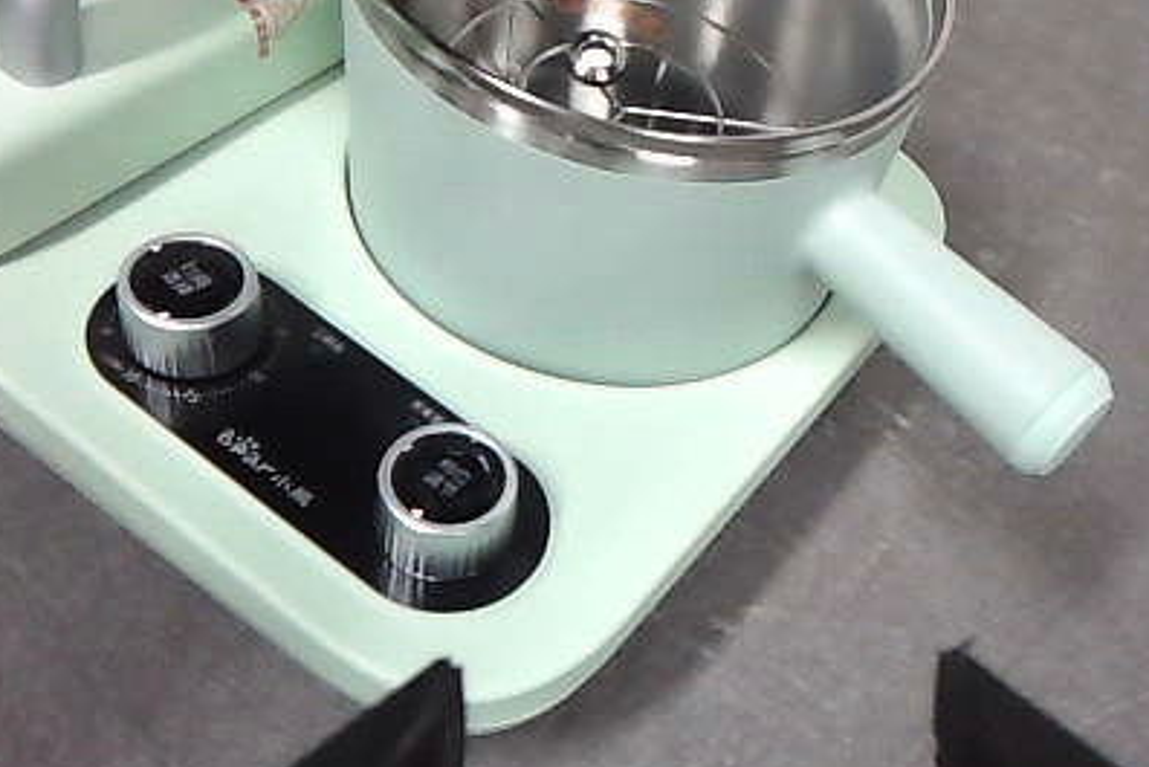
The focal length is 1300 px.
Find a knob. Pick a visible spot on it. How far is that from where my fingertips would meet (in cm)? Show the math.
Where the fingertips would meet: at (708, 700), depth ≈ 12.3 cm
Knob: at (189, 290), depth ≈ 32.4 cm
Ahead = object depth − fingertip depth = 32.4 − 12.3 = 20.1 cm
Right of the fingertips ≈ -12.7 cm
Down from the fingertips ≈ -5.3 cm
Distance = √(ahead² + right² + down²) = √(20.1² + (-12.7)² + (-5.3)²) = 24.4 cm
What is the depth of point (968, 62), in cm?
58.9
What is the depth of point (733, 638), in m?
0.385
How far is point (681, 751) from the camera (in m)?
0.360
